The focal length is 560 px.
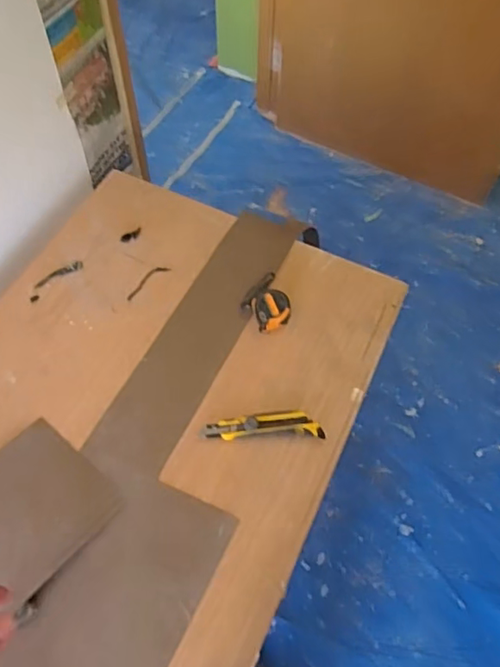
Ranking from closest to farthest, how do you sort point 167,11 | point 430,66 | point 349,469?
point 349,469, point 430,66, point 167,11

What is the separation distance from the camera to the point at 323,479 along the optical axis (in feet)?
2.652

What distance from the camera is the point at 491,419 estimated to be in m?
1.538

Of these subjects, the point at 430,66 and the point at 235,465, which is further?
the point at 430,66

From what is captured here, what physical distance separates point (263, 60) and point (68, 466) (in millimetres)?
1654

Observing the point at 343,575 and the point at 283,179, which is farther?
the point at 283,179

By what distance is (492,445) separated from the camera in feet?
4.896

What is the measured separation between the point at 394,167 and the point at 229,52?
0.815 metres

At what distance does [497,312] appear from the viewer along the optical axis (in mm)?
1715

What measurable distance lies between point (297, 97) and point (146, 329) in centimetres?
138.7

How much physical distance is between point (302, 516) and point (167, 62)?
2.095 meters

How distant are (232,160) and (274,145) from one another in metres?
0.180

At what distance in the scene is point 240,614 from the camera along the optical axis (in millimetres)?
725

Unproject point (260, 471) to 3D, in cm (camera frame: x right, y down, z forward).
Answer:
(1.6, 19.5, 80.8)

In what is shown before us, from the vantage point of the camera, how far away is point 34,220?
40.35 inches

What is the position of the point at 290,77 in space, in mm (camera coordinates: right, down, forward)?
(140, -894, 1936)

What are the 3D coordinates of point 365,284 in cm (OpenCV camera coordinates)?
(20.0, -8.5, 96.9)

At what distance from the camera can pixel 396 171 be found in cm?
202.4

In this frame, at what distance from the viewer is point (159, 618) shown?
2.386ft

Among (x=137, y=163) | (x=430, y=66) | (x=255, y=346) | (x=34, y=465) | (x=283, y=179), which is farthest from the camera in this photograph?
(x=283, y=179)

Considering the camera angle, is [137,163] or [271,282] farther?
[137,163]

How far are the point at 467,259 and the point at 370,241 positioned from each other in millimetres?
317

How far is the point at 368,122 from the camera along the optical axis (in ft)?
6.408
